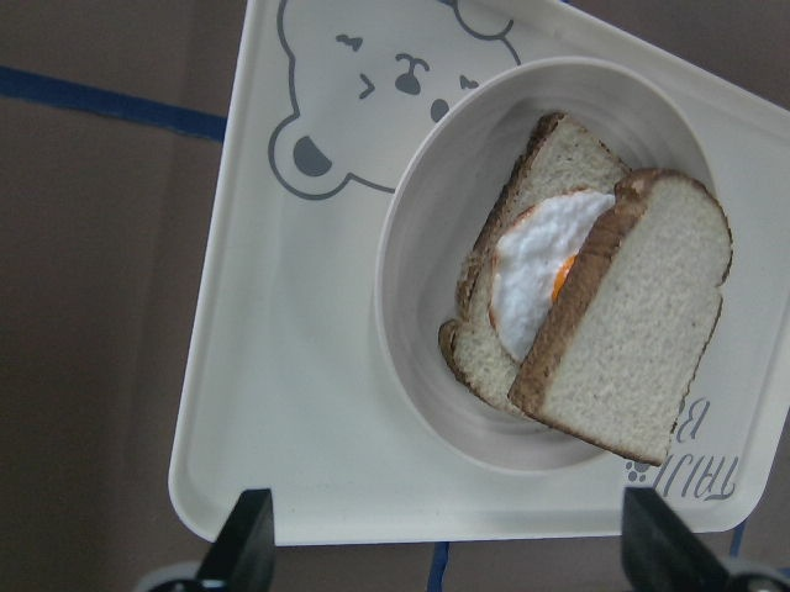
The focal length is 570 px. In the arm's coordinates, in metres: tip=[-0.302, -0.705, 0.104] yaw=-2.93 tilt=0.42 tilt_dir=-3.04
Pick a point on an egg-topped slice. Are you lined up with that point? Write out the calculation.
Egg-topped slice: at (543, 278)
Where the gripper would land: (328, 391)
Error right in the picture ≈ 0.088 m
Error up in the picture ≈ 0.051 m
Picture right, in the arm's axes = (cos(yaw), sin(yaw)) = (cos(-2.93), sin(-2.93)) = (-0.978, -0.210)
Picture up, in the arm's axes = (-sin(yaw), cos(yaw)) = (0.210, -0.978)
Move = error right × picture right + error up × picture up = 0.088 × (-0.978, -0.210) + 0.051 × (0.210, -0.978) = (-0.075, -0.068) m
New position = tip + move = (-0.302, -0.705) + (-0.075, -0.068) = (-0.377, -0.773) m
Length of the move = √((-0.075)² + (-0.068)²) = 0.101 m
Lined up (within 0.02 m)? 0.101 ≥ 0.02, so no
